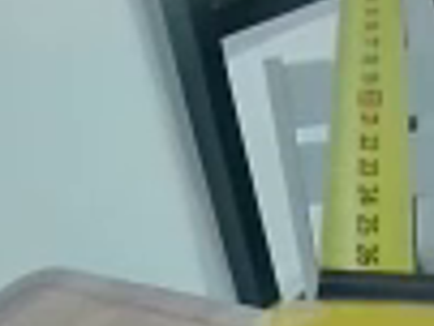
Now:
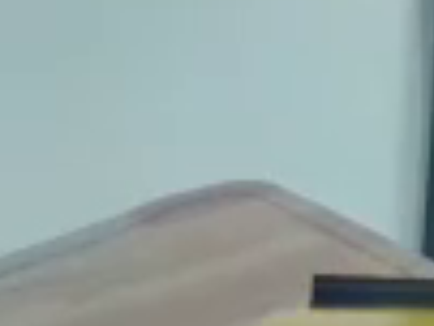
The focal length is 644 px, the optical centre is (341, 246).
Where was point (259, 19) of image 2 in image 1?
[1, 99]
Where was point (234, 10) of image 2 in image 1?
out of view
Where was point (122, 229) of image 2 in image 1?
out of view
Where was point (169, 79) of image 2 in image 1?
out of view
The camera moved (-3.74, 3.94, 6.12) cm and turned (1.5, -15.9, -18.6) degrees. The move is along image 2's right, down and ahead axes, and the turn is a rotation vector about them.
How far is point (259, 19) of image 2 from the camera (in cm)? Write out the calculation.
Same point in image 1: (1, 99)
Lens distortion: too large to triangulate
Estimated depth ≈ 101.3 cm
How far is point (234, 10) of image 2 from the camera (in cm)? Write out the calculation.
Same point in image 1: out of view, so can't triangulate
Estimated depth ≈ 98.0 cm
